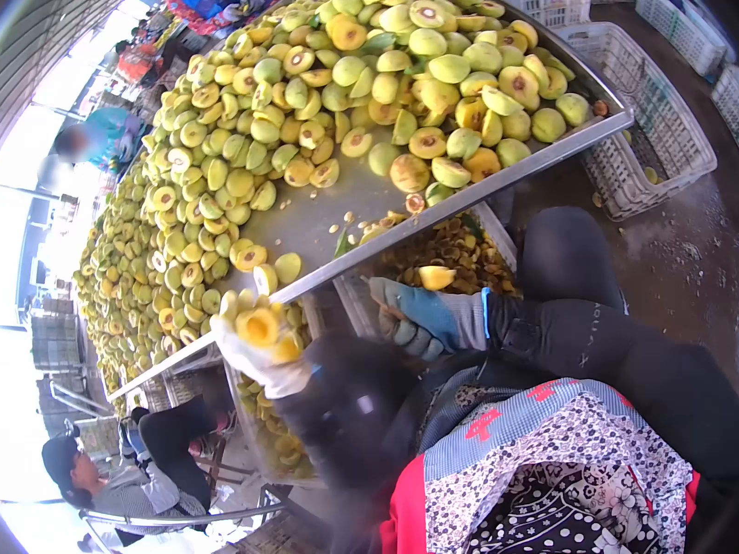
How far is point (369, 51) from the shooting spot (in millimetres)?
389

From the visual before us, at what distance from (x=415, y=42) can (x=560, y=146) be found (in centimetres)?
26.7

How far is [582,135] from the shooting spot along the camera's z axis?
0.889 ft

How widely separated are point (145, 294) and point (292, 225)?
1.995 feet

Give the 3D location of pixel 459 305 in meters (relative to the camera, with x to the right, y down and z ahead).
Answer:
(0.097, 0.031, 0.293)

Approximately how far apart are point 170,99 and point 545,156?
2.694 feet

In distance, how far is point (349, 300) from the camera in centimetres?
60.5

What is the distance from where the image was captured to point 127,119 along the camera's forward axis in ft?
3.19

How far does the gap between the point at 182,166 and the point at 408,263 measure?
0.56 metres

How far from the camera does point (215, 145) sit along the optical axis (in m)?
0.47

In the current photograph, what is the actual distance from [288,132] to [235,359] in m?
0.41

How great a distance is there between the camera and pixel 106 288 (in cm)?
68.6

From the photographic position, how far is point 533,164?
307 mm

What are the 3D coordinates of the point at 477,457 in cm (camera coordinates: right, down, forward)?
(9.3, 15.4, 19.3)

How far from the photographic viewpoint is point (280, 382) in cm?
31.6

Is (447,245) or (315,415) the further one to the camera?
(447,245)

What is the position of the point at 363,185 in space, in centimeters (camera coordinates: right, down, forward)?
(-1.0, -15.9, 47.4)

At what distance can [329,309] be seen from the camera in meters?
0.73

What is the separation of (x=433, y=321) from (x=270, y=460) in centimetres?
73.4

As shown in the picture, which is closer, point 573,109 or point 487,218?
point 573,109
